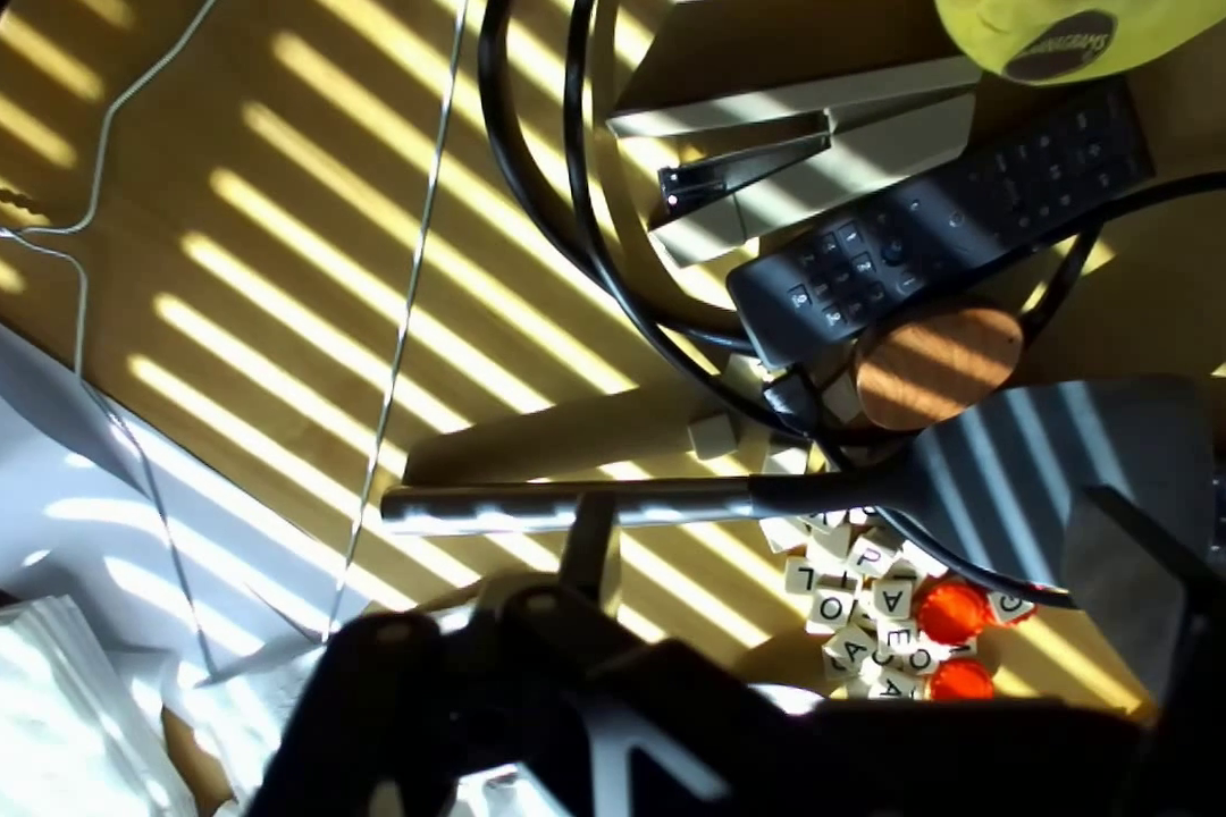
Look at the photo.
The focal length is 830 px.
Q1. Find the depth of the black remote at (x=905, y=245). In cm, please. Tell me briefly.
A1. From the lens, the black remote at (x=905, y=245) is about 33.2 centimeters away.

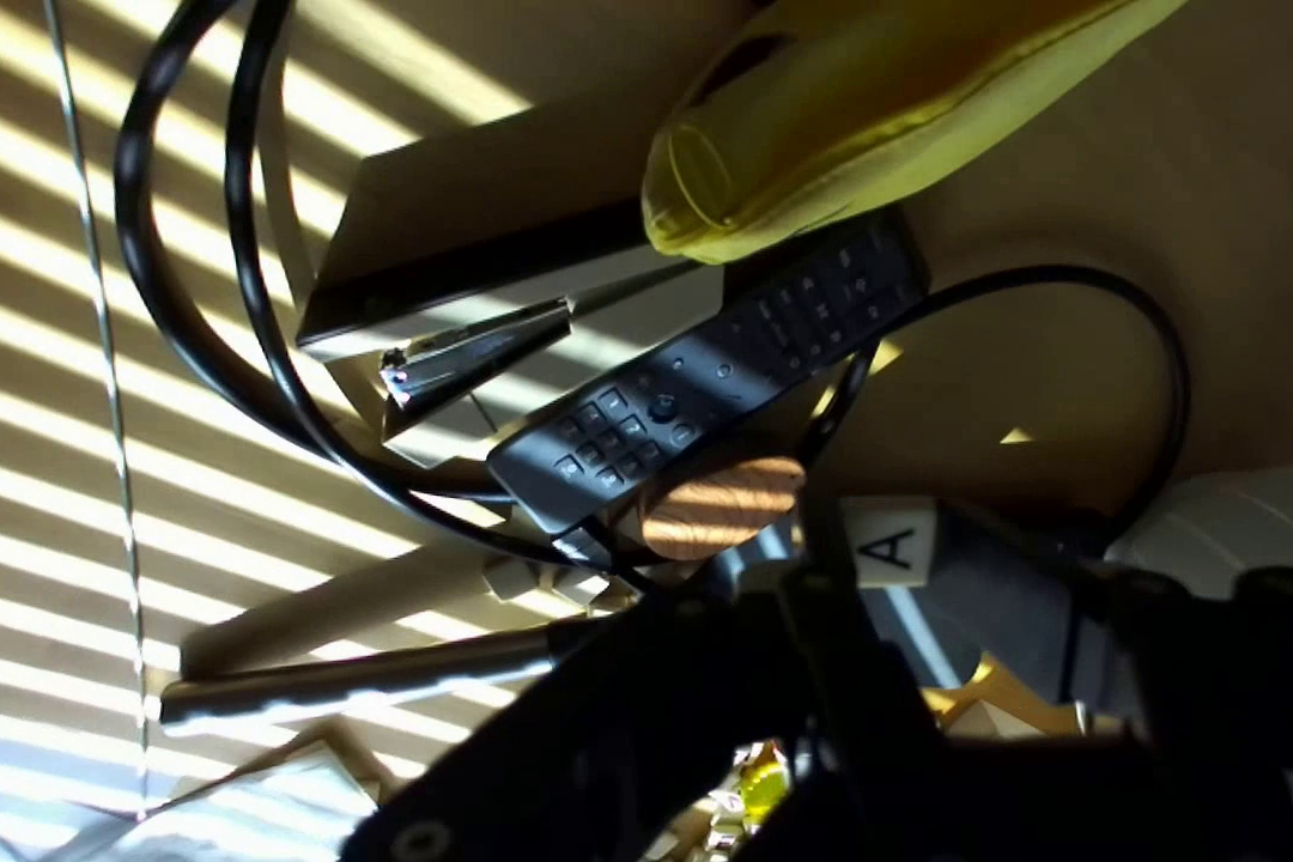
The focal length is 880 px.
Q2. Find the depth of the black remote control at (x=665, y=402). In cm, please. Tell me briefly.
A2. From the lens, the black remote control at (x=665, y=402) is about 32.7 centimeters away.

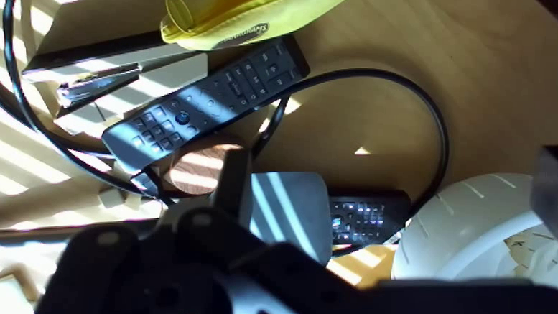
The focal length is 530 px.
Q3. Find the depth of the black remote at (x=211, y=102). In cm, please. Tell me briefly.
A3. From the lens, the black remote at (x=211, y=102) is about 44.0 centimeters away.

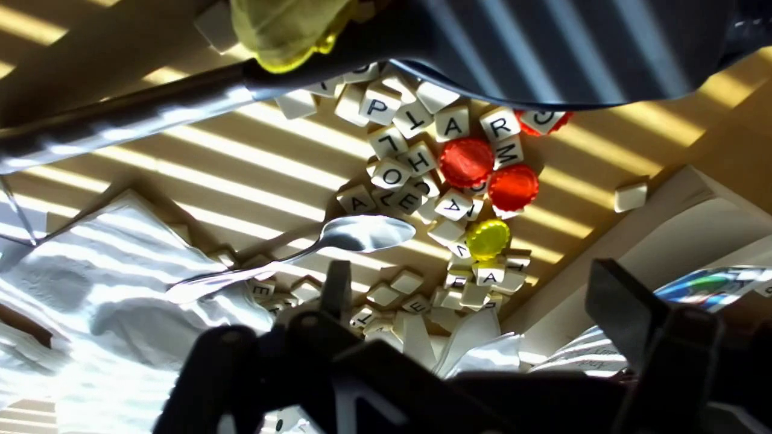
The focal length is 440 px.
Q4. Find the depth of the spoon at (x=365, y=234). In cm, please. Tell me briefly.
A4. From the lens, the spoon at (x=365, y=234) is about 28.5 centimeters away.

